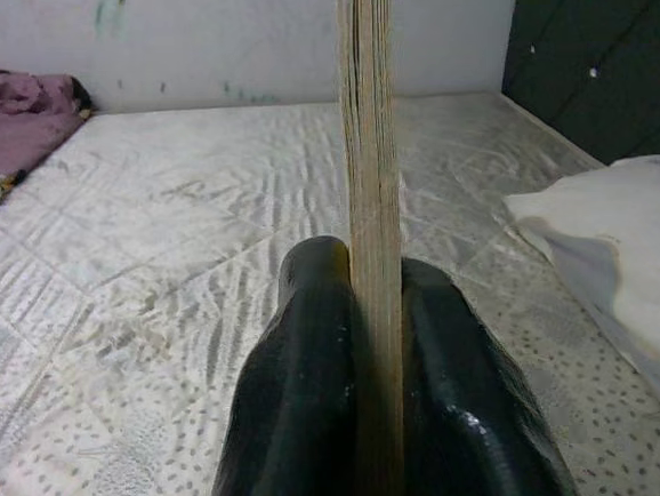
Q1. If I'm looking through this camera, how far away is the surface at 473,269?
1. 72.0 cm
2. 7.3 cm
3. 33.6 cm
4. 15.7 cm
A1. 1

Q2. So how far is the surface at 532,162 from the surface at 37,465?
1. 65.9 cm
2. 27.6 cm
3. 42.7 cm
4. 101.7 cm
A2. 4

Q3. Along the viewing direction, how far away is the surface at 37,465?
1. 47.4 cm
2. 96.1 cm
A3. 1

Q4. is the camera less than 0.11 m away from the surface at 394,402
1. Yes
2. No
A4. 1

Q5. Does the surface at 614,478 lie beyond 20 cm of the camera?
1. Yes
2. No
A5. 1

